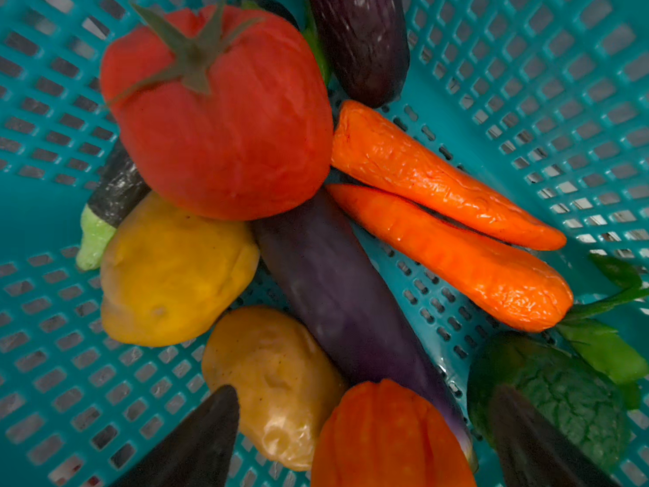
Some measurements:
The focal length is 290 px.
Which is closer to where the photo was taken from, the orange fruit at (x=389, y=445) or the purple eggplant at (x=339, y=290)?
It's the orange fruit.
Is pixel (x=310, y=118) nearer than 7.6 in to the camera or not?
Yes.
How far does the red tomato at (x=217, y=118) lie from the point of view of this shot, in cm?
Depth: 9.2 cm.
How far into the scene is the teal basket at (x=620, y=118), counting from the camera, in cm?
Its depth is about 9.0 cm.
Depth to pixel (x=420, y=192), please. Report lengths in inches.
It's roughly 5.8 in from the lens.
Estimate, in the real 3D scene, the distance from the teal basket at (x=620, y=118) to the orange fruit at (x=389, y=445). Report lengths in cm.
That's roughly 13.9 cm.
